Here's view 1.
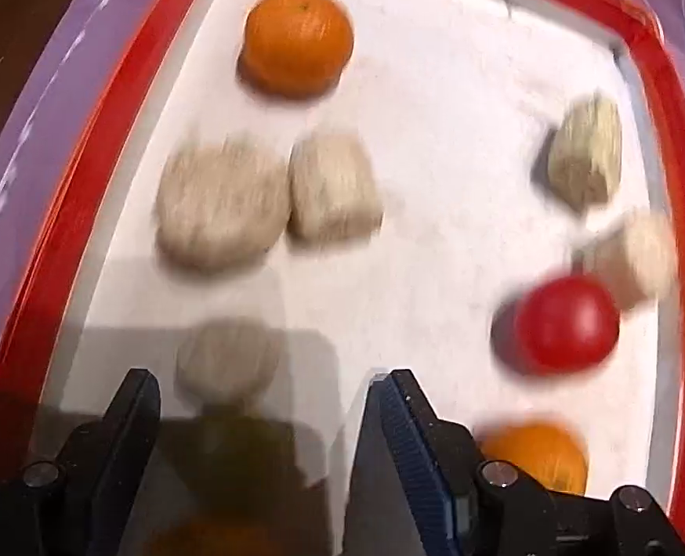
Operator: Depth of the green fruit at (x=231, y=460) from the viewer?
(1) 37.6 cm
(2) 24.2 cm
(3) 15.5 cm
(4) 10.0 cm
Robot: (4)
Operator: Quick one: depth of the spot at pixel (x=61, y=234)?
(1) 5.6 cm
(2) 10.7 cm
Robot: (2)
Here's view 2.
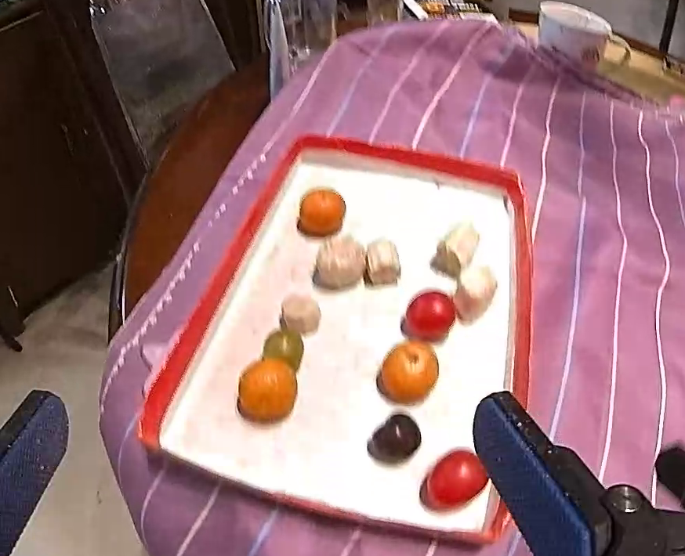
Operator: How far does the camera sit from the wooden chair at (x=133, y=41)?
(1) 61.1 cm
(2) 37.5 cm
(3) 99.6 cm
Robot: (1)
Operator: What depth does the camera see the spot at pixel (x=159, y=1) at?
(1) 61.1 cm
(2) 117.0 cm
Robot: (1)
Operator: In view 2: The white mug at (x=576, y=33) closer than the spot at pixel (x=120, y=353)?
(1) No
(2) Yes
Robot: (1)
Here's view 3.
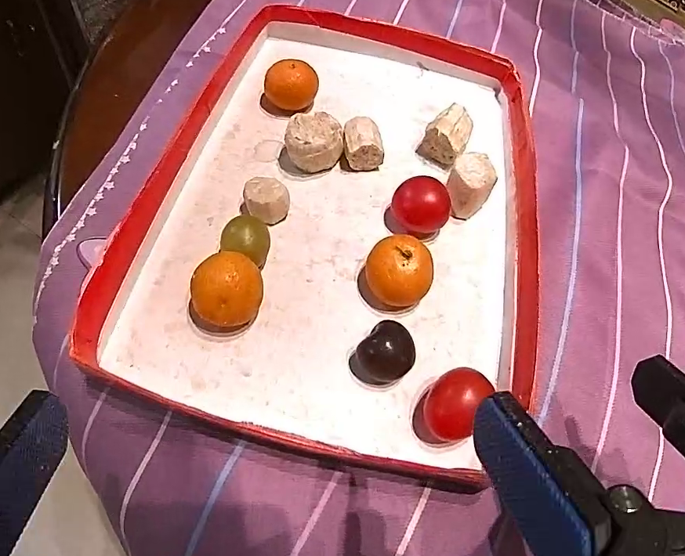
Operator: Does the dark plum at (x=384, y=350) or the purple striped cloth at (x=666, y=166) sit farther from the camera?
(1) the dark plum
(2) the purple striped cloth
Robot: (2)
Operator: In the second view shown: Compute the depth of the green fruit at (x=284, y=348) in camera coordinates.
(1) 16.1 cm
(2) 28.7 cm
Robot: (2)
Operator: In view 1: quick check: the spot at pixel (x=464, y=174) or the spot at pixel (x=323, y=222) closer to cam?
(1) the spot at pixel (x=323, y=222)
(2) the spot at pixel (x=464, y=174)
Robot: (1)
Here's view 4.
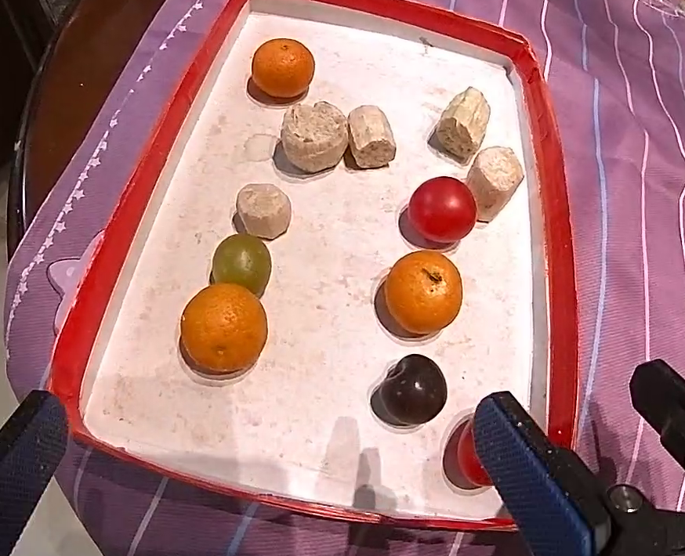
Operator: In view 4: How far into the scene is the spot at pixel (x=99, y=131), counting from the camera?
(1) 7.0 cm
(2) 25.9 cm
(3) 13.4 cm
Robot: (2)
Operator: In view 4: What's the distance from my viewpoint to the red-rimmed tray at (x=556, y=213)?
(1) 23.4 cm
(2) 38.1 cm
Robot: (1)
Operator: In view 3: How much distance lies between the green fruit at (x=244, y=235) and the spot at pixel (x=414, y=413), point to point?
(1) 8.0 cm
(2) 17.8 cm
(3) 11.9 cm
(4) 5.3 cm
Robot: (3)
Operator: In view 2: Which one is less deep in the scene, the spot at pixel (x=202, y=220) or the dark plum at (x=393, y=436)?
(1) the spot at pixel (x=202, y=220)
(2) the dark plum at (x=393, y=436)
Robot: (2)
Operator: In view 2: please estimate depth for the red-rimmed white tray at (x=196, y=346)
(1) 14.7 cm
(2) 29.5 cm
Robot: (2)
